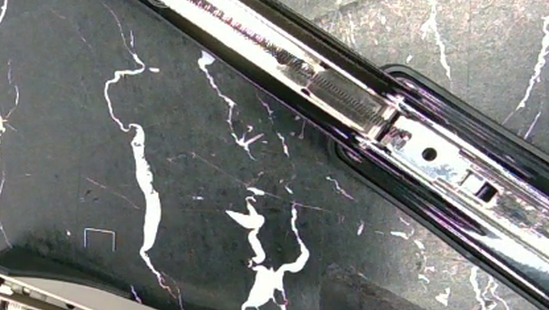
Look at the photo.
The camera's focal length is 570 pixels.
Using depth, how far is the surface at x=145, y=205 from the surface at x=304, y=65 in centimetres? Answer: ~7.9 cm.
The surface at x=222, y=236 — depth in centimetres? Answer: ~20.9 cm.
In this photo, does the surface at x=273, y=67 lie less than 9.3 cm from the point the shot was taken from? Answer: No.
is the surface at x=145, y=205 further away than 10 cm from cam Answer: Yes.
